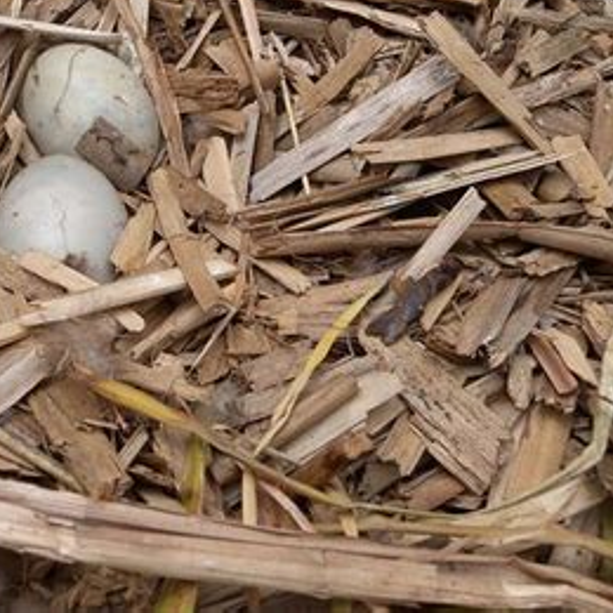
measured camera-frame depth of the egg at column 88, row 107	4.3 feet
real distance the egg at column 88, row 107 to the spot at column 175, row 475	0.9 feet
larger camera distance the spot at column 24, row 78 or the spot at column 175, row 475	the spot at column 24, row 78
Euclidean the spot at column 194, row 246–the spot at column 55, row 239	0.3 feet
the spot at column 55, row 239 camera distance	4.1 feet
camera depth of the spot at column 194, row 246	4.2 feet
